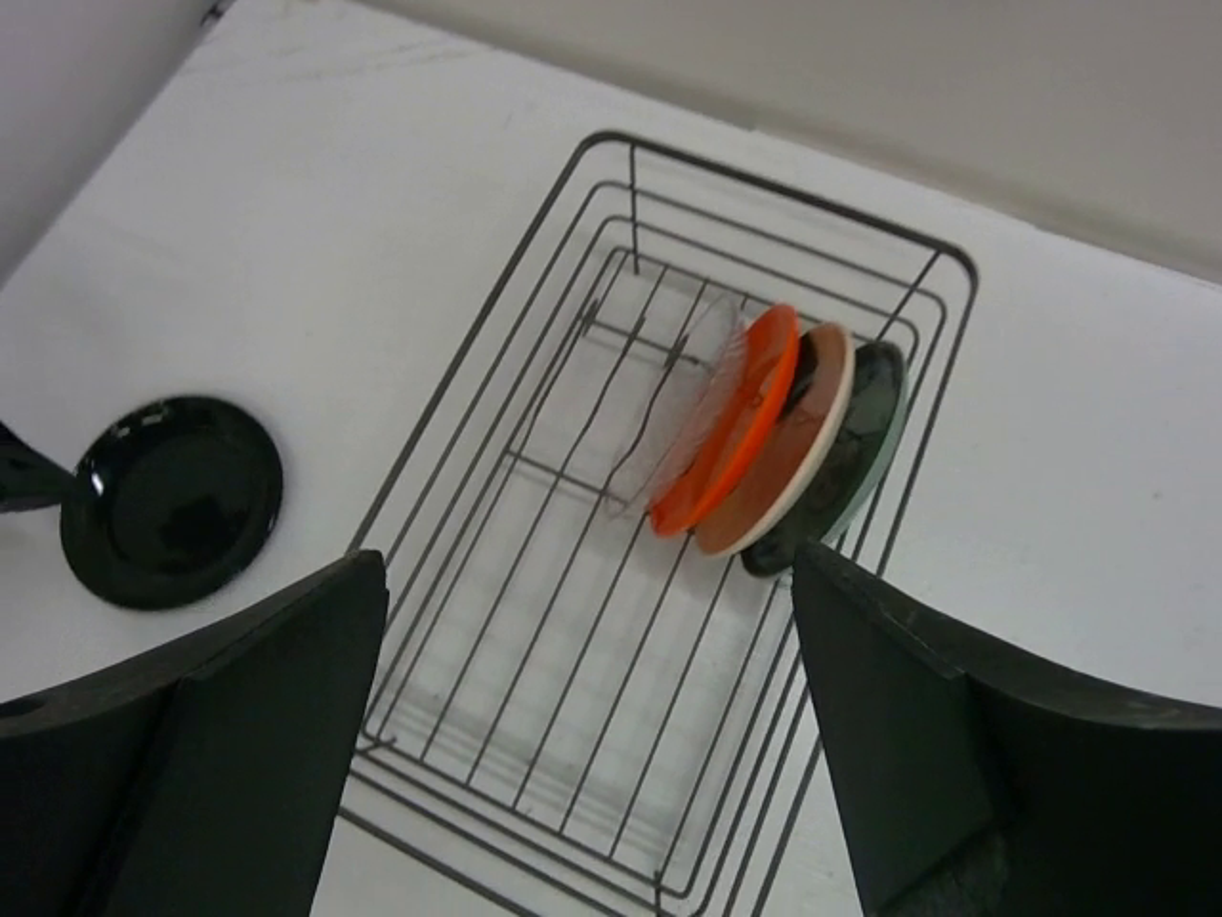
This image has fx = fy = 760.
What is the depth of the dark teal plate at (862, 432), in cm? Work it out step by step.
Real span ≈ 12.8 cm
Opposite edges: (779, 572), (901, 356)
Span in the image = √((901 − 779)² + (572 − 356)²) = 248 px
Distance = focal length × real span ÷ span in the image = 760 × 12.8 ÷ 248 = 39.2 cm
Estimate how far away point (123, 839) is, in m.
0.07
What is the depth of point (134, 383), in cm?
54.5
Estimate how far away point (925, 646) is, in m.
0.09
